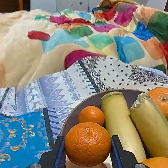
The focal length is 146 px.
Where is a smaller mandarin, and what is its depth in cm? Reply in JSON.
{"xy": [91, 115], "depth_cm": 17.2}
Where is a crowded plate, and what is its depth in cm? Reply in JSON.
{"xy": [73, 113], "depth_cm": 19.4}
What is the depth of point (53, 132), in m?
0.19
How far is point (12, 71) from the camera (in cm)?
34.3
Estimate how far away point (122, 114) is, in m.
0.17
